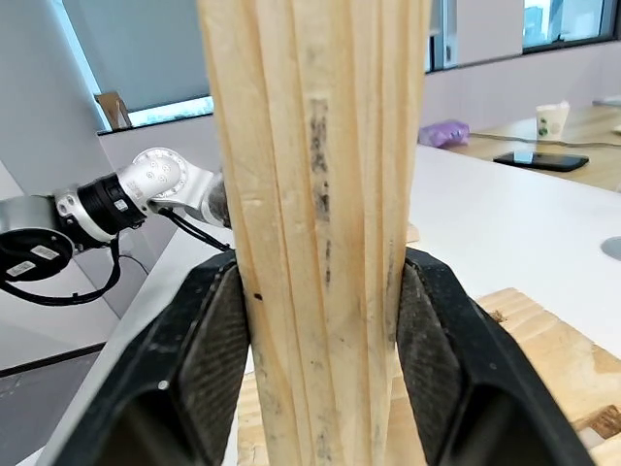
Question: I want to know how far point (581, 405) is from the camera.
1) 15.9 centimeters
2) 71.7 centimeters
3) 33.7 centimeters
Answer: 1

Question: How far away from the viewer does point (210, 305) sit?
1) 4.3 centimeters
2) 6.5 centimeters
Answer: 2

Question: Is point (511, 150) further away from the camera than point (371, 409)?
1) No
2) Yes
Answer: 2

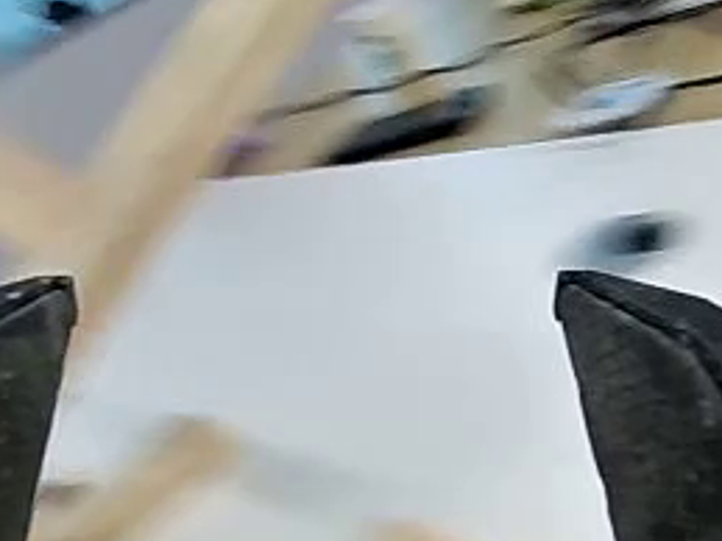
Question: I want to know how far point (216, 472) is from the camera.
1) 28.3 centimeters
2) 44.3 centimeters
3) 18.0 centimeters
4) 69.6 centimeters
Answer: 2

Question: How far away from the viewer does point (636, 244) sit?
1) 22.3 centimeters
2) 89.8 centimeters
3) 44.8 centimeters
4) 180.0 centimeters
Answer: 3

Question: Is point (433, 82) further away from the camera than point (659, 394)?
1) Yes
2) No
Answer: 1

